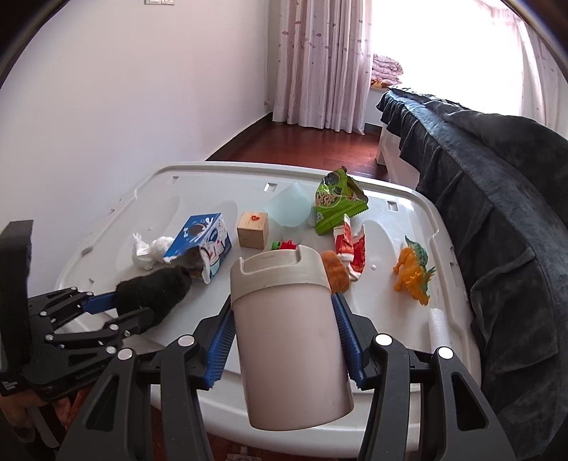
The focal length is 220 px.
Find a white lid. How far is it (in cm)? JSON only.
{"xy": [267, 269], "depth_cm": 8.7}
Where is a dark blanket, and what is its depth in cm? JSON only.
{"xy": [462, 156], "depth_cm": 28.8}
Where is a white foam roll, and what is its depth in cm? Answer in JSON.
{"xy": [438, 328], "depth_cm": 18.5}
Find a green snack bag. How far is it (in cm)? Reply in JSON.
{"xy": [340, 195], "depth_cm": 30.3}
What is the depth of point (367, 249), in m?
0.291
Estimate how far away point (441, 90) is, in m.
1.278
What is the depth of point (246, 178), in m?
0.408
